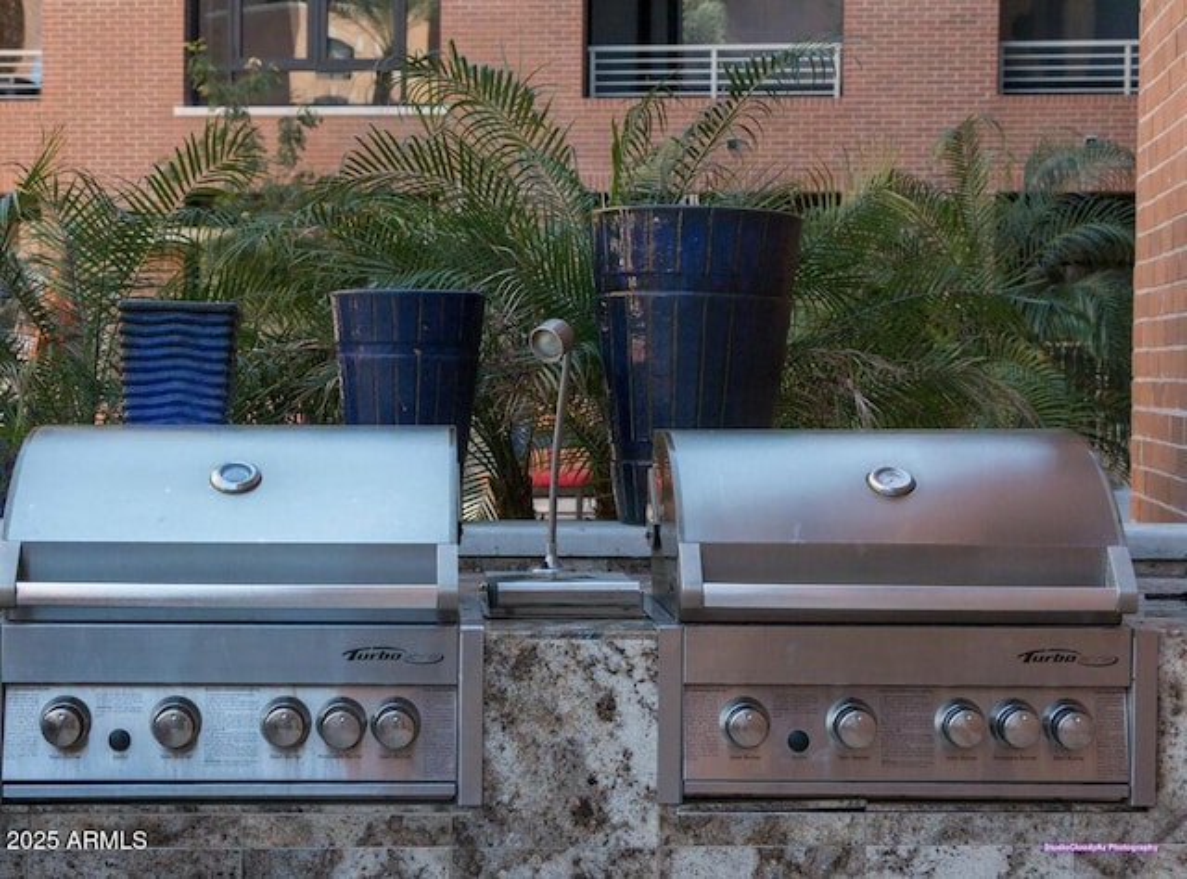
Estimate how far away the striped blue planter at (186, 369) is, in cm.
316.0
